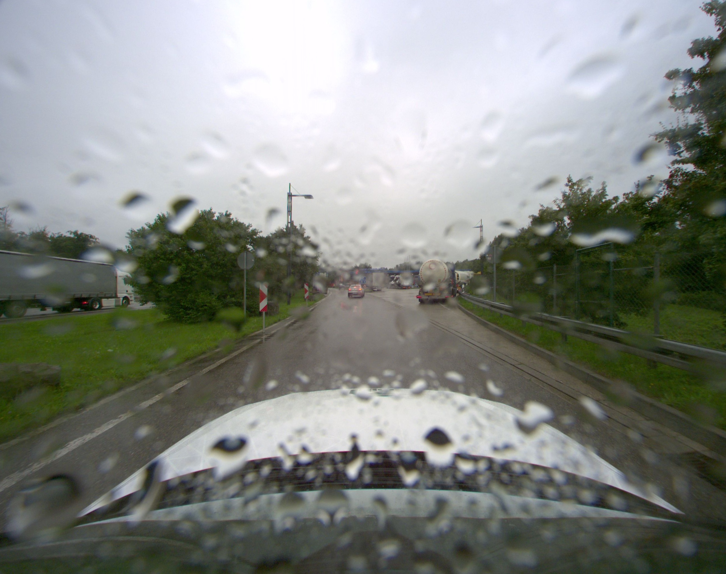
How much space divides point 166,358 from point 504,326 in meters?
8.57

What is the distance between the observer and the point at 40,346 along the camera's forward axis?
735 centimetres

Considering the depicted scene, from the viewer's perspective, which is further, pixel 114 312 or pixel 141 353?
pixel 114 312

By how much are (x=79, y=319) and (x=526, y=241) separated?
2786 centimetres

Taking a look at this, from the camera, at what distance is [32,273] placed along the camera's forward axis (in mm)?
17707

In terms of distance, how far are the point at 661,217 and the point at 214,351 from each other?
487 inches

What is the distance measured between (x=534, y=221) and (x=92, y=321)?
26835 mm

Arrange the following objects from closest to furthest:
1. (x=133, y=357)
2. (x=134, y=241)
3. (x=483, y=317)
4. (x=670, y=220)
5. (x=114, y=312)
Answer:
(x=133, y=357), (x=670, y=220), (x=483, y=317), (x=134, y=241), (x=114, y=312)

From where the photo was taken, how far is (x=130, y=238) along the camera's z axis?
11893 mm

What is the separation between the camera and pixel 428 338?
7507 millimetres

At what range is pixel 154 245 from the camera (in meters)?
10.8

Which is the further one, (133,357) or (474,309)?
(474,309)

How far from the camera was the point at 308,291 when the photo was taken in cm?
1816

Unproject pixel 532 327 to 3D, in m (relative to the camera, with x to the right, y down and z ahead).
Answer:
(4.53, 1.15, 7.49)

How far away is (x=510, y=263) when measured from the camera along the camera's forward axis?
44.9 meters

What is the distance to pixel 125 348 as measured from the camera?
6200mm

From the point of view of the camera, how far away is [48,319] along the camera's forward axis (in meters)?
14.2

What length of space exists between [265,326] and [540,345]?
9044 millimetres

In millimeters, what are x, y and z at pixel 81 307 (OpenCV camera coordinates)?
(-22567, 1709, 21429)

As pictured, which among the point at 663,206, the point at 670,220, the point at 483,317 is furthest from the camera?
the point at 483,317

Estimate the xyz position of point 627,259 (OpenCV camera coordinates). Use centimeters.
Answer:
(1408, -137, 1474)

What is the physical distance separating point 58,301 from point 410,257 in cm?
2619

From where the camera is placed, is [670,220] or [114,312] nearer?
[670,220]
